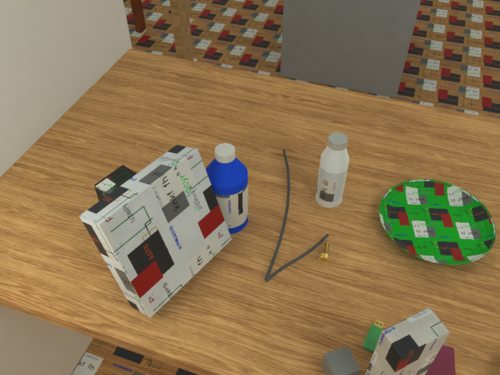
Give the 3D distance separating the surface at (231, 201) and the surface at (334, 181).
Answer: 17.6 centimetres.
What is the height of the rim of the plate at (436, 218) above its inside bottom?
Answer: 1.5 centimetres.
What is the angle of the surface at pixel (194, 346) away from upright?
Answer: 90°.
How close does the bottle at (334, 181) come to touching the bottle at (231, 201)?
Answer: 12.4 centimetres.
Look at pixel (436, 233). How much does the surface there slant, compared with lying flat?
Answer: 0°.
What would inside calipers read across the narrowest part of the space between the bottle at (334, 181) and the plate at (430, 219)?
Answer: 6.4 centimetres.
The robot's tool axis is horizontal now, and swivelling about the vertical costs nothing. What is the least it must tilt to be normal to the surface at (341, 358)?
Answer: 90°.
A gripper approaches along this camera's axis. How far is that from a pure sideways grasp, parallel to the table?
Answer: 46°.
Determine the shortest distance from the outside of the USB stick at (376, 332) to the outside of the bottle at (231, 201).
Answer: 25.3 centimetres.
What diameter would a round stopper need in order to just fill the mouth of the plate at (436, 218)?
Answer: 18.2 centimetres.
